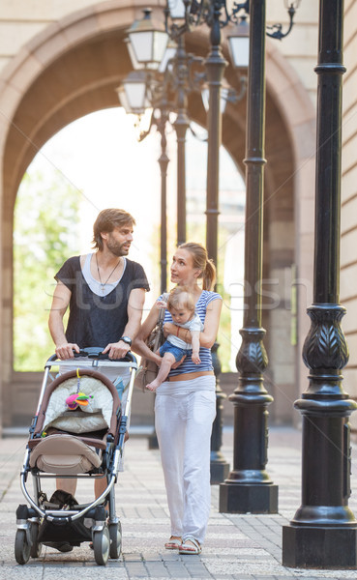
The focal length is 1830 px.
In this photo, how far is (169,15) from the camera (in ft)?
76.9

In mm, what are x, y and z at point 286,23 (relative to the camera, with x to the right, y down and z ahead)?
(1951, -4799, 32946)

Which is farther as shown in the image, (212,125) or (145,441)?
(145,441)

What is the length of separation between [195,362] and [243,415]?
4132 mm

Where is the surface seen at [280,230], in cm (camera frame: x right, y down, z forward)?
(229, -134, 4132)

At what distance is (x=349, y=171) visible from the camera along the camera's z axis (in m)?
28.1

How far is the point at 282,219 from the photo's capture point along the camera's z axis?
41339mm

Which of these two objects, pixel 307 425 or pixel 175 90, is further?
pixel 175 90

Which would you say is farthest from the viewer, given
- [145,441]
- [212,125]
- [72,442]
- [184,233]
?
[145,441]

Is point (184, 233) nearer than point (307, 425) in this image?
No

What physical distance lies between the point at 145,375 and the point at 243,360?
3.92 meters

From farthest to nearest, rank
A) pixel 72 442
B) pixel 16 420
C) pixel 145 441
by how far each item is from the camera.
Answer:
pixel 16 420, pixel 145 441, pixel 72 442

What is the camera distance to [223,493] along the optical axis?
14.2m

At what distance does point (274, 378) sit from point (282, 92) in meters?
9.45

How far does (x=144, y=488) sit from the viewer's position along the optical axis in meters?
17.0

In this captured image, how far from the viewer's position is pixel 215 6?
1934cm

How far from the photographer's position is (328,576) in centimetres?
917

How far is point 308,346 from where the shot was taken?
9.93m

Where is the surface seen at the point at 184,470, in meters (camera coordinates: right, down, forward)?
(0.03, 1.05, 10.63)

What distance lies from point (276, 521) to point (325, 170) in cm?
405

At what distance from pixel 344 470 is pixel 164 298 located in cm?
171

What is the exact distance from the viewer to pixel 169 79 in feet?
89.1

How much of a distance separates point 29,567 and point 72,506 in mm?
616
